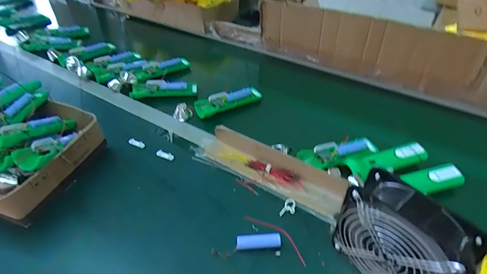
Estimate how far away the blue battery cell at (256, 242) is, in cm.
48.1
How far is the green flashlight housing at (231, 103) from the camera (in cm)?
75.3
